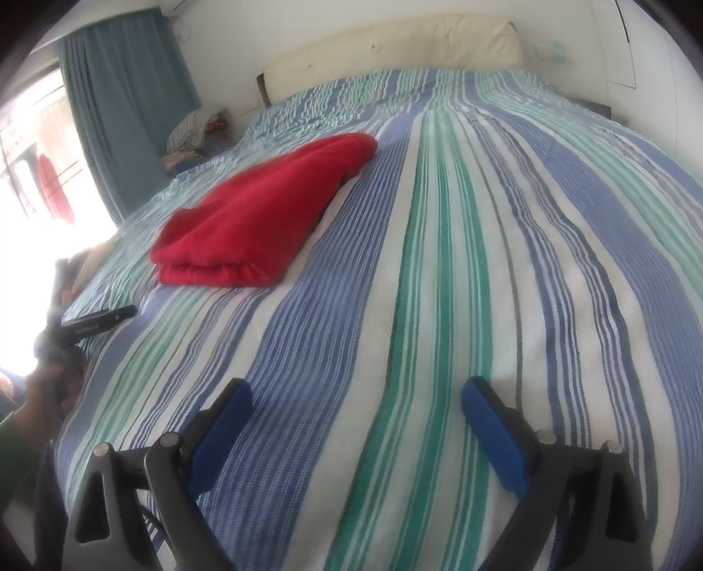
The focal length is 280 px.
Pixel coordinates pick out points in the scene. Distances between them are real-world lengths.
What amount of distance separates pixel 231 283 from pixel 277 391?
10.2 cm

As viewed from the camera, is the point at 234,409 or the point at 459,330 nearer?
the point at 234,409

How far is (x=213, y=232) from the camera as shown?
0.638 feet

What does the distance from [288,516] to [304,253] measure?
0.16m

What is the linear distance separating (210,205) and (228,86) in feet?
7.40

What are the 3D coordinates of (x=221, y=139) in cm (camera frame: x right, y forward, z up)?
(-107.7, 189.0, 123.4)

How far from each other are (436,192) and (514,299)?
0.400 ft

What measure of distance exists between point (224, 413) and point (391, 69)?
5.367 feet

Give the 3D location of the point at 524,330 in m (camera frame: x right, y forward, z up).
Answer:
(0.074, 0.100, -0.018)

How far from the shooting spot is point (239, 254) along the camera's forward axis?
17.4 cm

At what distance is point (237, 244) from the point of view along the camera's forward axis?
17.6 cm

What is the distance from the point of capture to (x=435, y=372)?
0.326ft

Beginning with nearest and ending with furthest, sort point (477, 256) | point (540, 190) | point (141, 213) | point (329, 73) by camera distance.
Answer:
1. point (477, 256)
2. point (540, 190)
3. point (141, 213)
4. point (329, 73)

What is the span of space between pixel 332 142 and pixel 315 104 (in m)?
1.23

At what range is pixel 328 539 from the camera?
0.06m

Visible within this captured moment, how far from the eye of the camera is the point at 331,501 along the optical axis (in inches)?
2.83

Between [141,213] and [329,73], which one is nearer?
[141,213]

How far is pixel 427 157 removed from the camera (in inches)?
10.55

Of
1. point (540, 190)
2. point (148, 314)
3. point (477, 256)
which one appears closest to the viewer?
point (477, 256)

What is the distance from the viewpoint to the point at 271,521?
6.9 centimetres

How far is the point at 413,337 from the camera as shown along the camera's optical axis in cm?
11.4

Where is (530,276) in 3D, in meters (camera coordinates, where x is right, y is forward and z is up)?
(0.091, 0.119, 0.006)

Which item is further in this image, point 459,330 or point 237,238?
point 237,238
